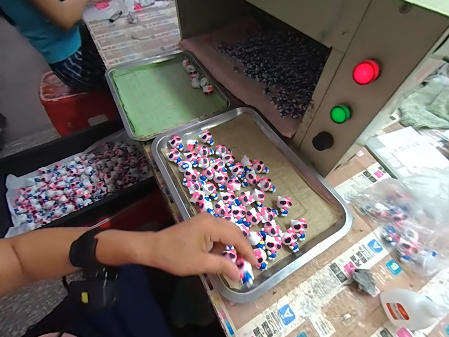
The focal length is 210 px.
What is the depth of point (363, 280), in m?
0.30
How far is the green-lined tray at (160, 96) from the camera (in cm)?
57.4
